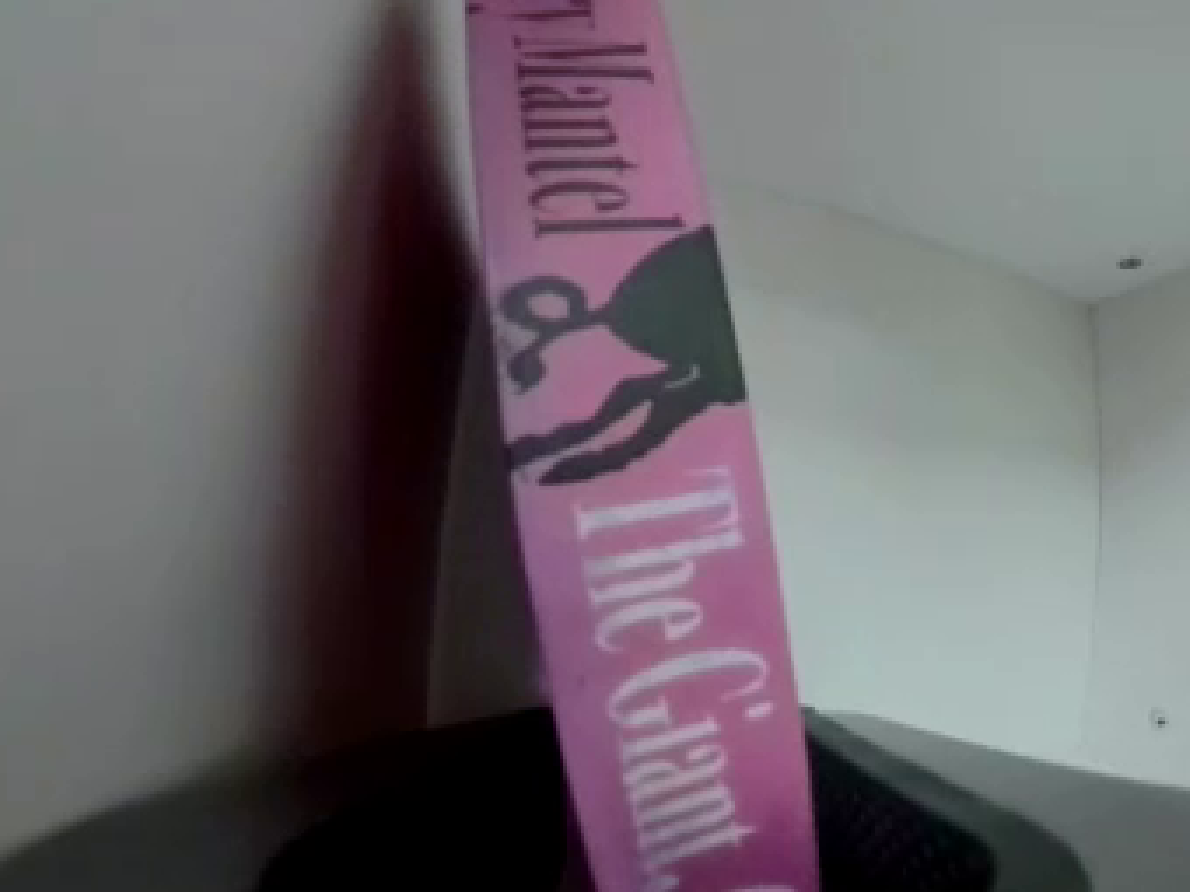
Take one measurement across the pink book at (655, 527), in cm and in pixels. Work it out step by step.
Real size ≈ 3.1 cm
Opposite edges: (522, 551), (763, 508)
Size in the image = √((763 - 522)² + (551 - 508)²) = 245 px
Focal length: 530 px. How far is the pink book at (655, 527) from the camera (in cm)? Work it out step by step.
Distance from the camera = focal length × real size / size in the image = 530 × 3.1 / 245 = 6.7 cm
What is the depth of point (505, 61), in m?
0.066
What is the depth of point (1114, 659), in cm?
25.9
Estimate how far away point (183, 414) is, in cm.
4.2
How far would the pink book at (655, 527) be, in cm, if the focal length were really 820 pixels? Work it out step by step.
Distance from the camera = focal length × real size / size in the image = 820 × 3.1 / 245 = 10.4 cm
